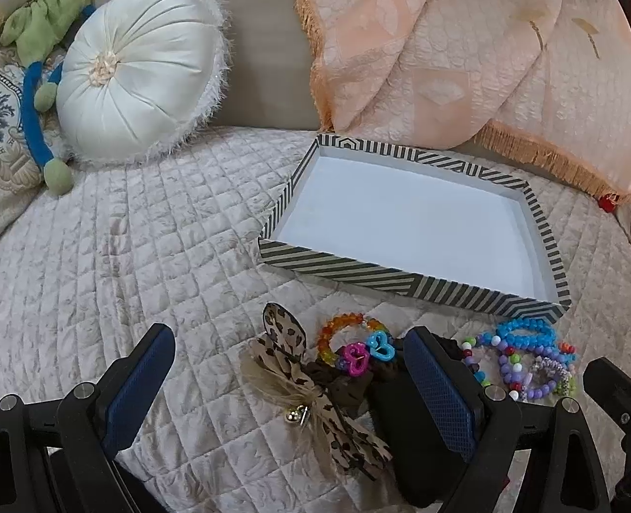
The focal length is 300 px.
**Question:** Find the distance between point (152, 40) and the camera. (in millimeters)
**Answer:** Maybe 348 millimeters.

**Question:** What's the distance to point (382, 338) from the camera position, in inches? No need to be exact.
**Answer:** 8 inches.

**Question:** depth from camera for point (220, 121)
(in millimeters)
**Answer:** Looks like 570 millimeters.

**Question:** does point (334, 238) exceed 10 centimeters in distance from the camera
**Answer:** yes

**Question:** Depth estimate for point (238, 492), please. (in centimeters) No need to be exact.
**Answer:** It's about 16 centimeters away.

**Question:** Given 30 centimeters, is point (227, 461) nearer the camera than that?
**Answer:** yes

